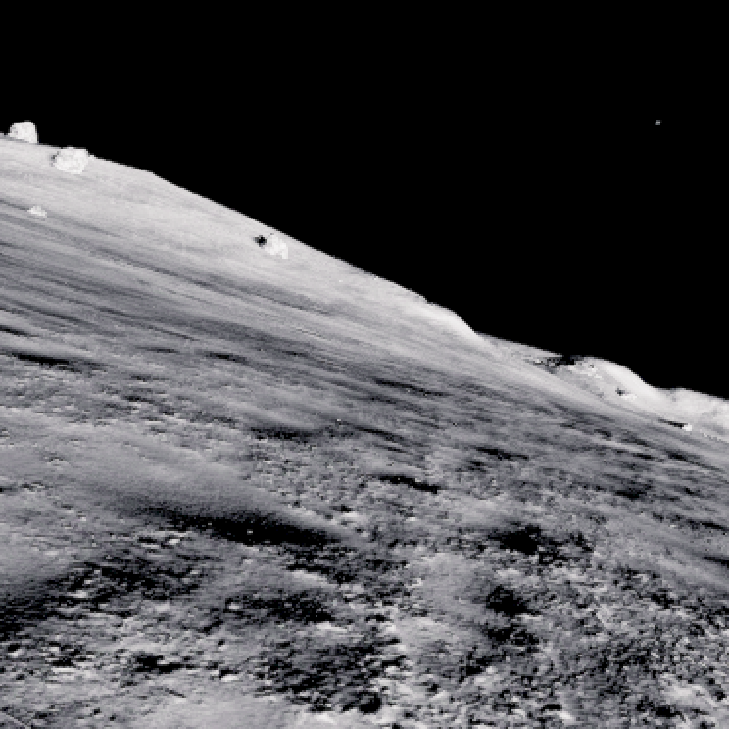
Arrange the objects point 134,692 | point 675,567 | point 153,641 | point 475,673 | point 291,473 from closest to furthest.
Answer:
point 134,692, point 153,641, point 475,673, point 291,473, point 675,567

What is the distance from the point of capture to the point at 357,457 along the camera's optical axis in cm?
559

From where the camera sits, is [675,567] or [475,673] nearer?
[475,673]

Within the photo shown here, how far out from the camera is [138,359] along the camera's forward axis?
261 inches

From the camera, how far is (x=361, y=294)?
74499 mm

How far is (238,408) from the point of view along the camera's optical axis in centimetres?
591

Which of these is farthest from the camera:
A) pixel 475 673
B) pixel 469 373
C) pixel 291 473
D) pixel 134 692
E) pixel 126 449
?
pixel 469 373

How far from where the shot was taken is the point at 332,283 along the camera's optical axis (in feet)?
241

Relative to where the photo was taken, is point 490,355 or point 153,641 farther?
point 490,355

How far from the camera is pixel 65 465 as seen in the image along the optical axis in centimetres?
308

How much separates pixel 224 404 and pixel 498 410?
11.9m

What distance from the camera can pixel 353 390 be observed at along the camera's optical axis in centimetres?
1038

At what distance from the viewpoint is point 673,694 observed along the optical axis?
9.72ft

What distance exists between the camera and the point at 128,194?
224ft

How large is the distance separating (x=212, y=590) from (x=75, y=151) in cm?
7708

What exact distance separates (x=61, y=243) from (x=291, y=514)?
24.6 metres

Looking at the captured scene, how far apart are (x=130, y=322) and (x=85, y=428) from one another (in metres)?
6.11

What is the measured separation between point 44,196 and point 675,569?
197 ft

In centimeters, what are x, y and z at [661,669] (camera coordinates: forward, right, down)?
(322, 146, 151)

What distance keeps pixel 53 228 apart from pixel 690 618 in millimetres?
36771

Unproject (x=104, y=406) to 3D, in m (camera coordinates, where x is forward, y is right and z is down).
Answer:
(4.41, -1.88, 0.30)

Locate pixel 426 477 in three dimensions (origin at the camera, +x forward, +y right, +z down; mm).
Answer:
(5758, 543, 1027)

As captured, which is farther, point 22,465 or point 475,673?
point 22,465
